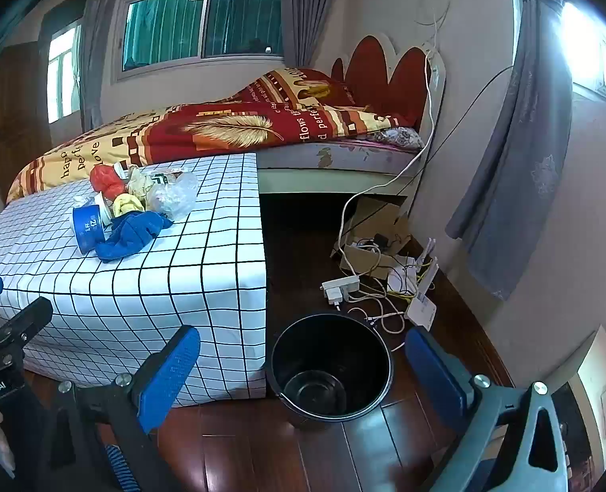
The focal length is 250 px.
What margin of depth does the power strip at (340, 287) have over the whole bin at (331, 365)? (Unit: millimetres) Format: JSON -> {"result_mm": 244}
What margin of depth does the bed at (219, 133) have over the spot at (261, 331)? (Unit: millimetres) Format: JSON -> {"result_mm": 346}
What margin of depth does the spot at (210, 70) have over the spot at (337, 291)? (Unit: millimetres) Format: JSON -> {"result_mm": 806}
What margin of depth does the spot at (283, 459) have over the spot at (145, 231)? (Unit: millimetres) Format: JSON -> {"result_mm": 112}
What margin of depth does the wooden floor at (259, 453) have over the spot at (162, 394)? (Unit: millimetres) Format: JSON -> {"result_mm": 358}
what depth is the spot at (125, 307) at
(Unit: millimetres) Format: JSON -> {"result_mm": 271}
